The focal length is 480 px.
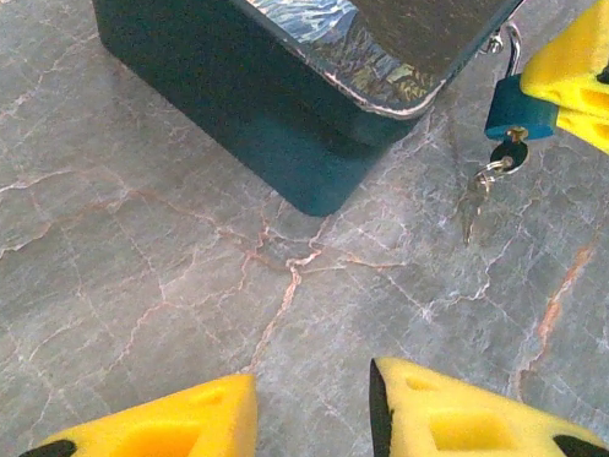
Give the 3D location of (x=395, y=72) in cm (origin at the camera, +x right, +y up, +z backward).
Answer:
(2.3, 4.0, -12.2)

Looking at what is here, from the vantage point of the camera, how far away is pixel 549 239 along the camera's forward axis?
21.0 centimetres

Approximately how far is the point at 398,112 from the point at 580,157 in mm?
159

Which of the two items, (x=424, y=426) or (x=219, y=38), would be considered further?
(x=219, y=38)

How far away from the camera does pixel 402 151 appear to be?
208 mm

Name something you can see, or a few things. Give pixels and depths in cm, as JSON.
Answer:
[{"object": "small blue padlock", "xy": [517, 108], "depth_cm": 17.6}, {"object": "swirl-painted box", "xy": [289, 21], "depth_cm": 12.1}, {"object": "dark-headed key", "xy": [509, 153], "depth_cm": 17.9}]

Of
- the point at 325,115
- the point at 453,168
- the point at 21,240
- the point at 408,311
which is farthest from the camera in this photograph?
the point at 453,168

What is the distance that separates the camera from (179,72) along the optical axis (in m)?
0.165

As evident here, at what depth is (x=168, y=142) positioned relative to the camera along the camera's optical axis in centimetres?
18.3

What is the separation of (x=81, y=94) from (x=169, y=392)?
0.115 meters

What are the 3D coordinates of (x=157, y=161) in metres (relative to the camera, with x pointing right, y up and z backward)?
(-0.055, 0.025, -0.180)

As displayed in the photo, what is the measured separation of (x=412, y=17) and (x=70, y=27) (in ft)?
0.462

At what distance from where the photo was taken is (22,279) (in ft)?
0.507

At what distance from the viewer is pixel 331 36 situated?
122 millimetres

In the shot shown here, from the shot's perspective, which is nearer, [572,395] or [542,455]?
[542,455]

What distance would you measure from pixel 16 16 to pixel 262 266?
141mm

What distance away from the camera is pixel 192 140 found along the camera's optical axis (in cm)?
18.6

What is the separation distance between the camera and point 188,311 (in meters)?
0.163
